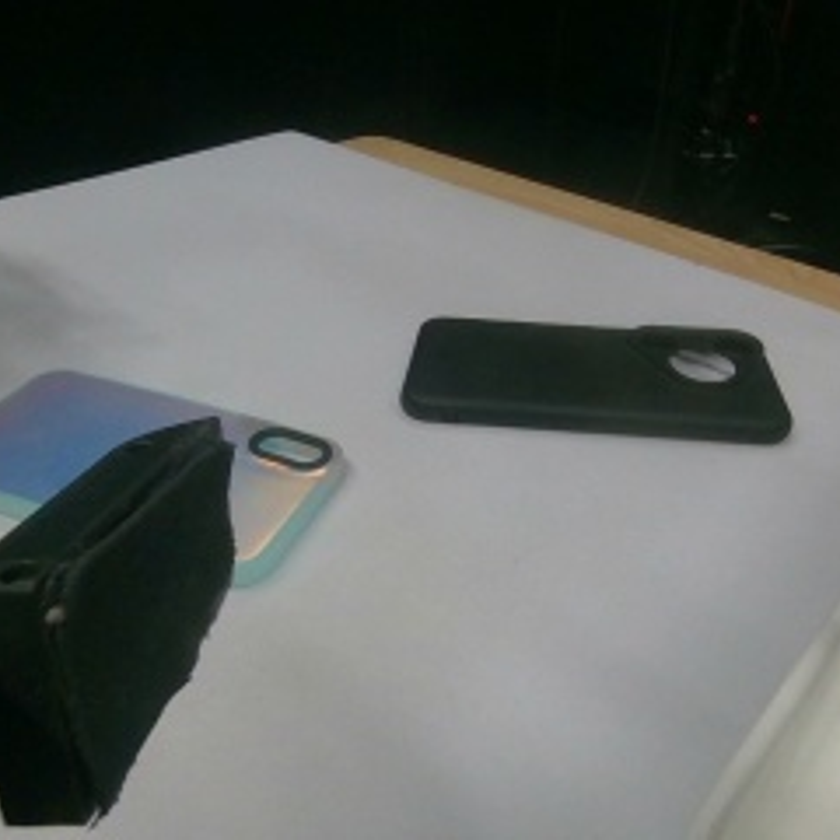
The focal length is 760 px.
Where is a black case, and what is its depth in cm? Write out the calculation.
Location: (596, 372)
Opposite edges: (412, 366), (779, 389)
Span in the image = sqrt((779 - 412)**2 + (389 - 366)**2) = 368 px
Physical span ~ 16.0 cm
Depth = focal length * physical span / span in the image = 760 * 16.0 / 368 = 33.0 cm
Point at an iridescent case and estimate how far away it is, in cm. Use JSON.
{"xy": [50, 435], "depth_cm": 29.8}
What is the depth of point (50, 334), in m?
0.374
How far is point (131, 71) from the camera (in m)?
1.122
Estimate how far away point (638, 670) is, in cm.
22.5
